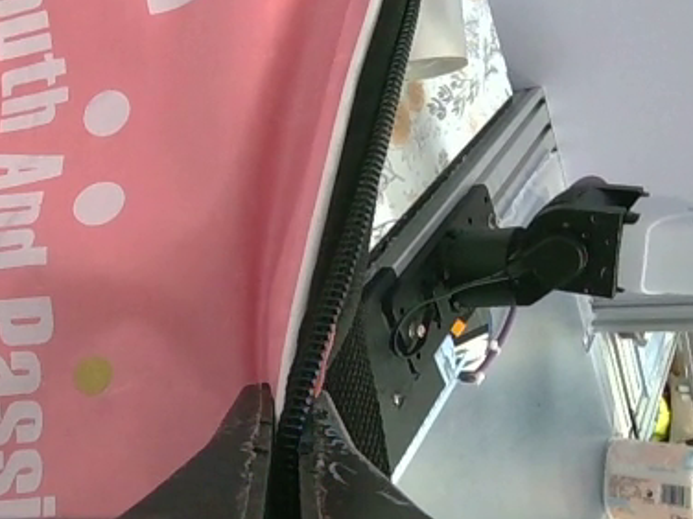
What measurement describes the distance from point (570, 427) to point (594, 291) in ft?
1.191

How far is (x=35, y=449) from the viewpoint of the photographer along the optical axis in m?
0.164

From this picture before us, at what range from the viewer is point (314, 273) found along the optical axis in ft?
0.449

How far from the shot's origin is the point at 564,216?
518 mm

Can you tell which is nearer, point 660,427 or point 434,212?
point 434,212

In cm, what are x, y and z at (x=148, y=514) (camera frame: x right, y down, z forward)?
(-2.2, 2.9, 7.8)

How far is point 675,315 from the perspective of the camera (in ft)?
2.855

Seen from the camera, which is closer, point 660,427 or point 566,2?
point 566,2

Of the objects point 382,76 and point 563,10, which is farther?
point 563,10

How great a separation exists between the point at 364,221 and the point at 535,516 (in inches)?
26.83

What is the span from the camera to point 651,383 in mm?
1135

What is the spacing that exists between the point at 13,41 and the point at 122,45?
0.116ft

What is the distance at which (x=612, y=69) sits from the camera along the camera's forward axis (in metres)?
0.777

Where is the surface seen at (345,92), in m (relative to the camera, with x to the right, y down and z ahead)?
(0.000, -0.035, 0.154)

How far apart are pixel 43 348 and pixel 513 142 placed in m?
0.638

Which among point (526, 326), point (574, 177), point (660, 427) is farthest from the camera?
point (660, 427)

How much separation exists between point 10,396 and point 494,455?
565 millimetres

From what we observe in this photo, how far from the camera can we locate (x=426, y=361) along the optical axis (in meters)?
0.568

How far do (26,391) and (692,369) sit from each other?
1.390 metres

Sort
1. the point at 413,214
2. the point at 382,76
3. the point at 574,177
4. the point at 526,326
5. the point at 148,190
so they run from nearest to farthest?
the point at 382,76 → the point at 148,190 → the point at 413,214 → the point at 526,326 → the point at 574,177

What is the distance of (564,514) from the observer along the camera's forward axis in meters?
0.803

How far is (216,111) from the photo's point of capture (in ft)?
0.577

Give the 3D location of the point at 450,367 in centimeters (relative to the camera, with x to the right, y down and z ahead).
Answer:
(8.6, 9.1, 60.3)
